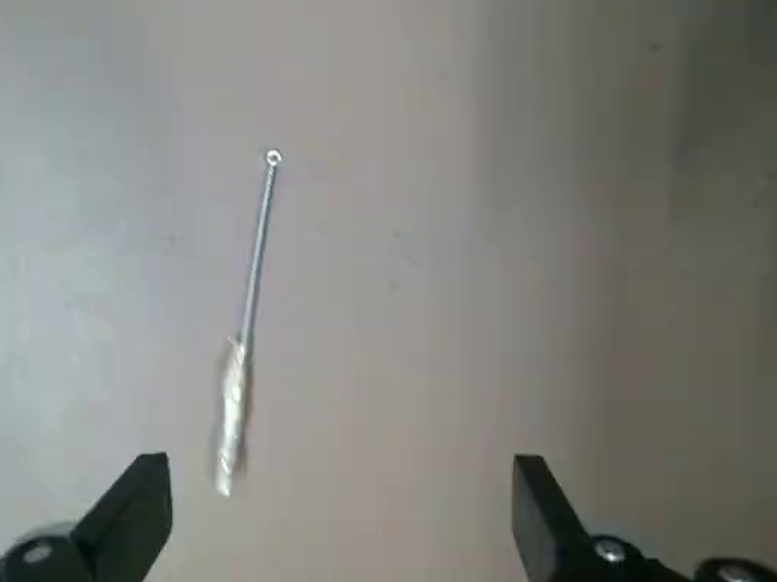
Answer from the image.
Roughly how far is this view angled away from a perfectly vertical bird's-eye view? 18 deg
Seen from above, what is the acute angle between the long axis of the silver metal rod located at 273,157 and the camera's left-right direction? 78 deg
